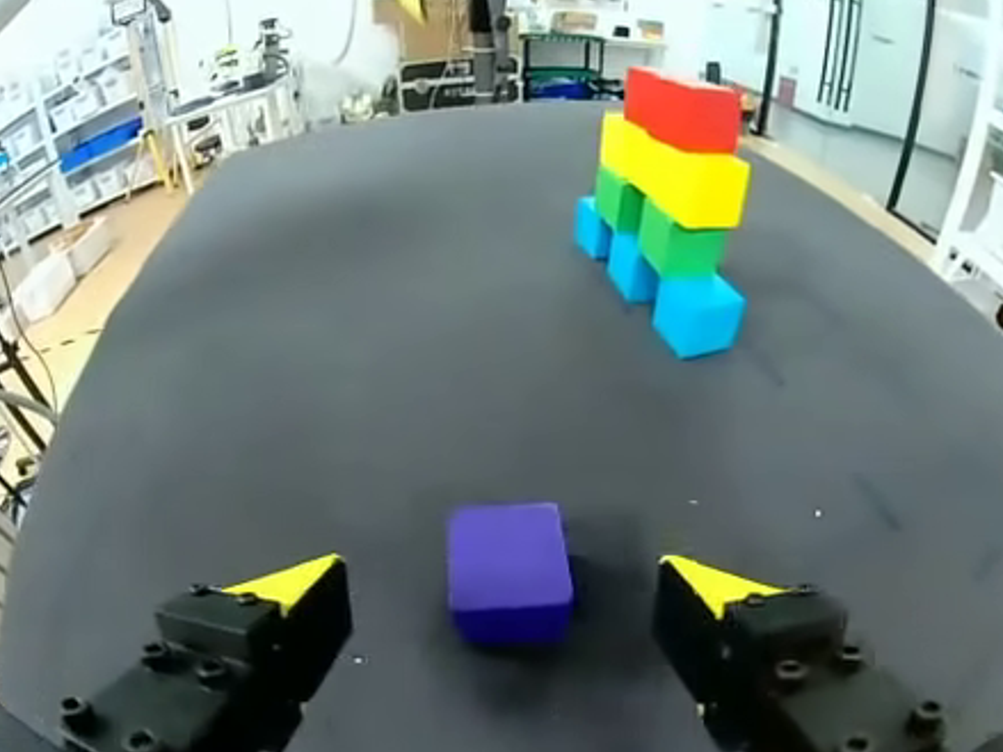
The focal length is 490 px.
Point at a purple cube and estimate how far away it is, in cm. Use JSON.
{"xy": [508, 547], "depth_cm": 11.7}
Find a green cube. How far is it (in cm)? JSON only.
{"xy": [684, 254], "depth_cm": 20.4}
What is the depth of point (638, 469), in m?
0.17
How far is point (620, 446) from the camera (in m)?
0.18
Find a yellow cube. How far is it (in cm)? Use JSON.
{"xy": [700, 190], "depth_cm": 17.9}
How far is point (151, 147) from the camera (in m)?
2.67
